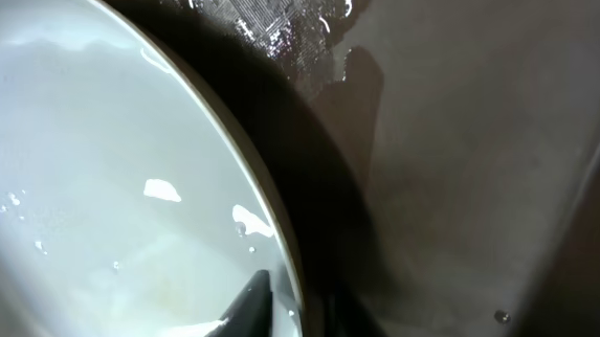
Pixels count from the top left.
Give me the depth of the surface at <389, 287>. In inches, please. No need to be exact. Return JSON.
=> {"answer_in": 4}
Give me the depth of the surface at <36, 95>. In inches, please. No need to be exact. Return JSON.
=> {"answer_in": 4}
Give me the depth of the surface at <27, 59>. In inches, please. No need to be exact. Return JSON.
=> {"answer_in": 4}
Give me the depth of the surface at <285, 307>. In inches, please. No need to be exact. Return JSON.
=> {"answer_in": 4}
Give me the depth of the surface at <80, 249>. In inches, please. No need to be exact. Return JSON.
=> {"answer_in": 5}
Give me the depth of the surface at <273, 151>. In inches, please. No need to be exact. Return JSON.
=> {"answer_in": 4}
